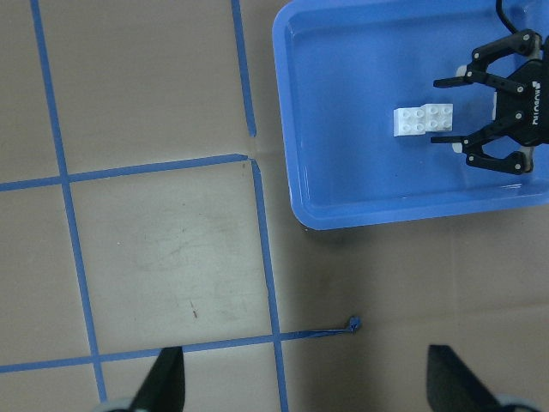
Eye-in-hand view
Under 9 in from the camera, the spot at x=93, y=295?
Answer:
no
Under 13 in from the camera, the spot at x=81, y=277?
Answer:
no
Under 40 in from the camera, the spot at x=271, y=153?
Answer:
yes
